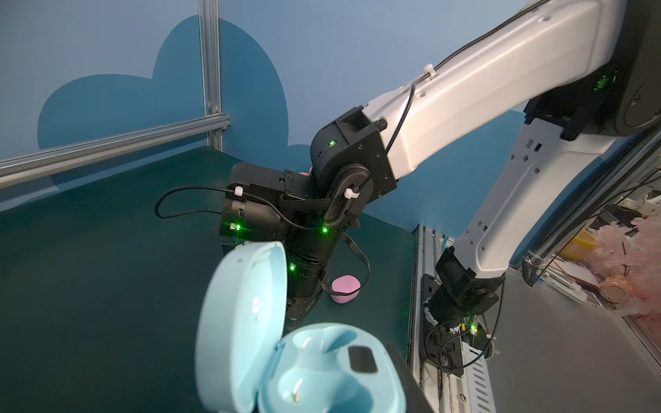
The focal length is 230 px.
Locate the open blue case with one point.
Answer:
(322, 371)

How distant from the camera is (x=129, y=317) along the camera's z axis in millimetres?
309

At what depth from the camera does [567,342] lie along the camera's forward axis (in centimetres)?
49.2

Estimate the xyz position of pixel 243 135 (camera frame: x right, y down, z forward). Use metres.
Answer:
(-0.249, -0.250, 0.701)

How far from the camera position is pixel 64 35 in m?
0.39

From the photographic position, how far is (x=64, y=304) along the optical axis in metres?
0.30

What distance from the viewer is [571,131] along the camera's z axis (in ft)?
0.74

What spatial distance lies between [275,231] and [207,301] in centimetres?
14.6

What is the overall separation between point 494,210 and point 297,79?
1.695 ft

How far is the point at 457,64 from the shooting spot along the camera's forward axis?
185 millimetres

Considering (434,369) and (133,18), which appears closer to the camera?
(434,369)

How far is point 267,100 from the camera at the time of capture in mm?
628

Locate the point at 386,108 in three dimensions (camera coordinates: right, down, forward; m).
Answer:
(0.050, -0.090, 0.192)

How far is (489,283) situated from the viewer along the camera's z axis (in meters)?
0.34

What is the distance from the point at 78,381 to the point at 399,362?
1.175 feet

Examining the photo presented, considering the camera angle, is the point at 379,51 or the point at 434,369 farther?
the point at 379,51

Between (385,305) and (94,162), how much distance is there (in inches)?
24.27

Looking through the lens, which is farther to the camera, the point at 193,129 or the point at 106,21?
the point at 193,129
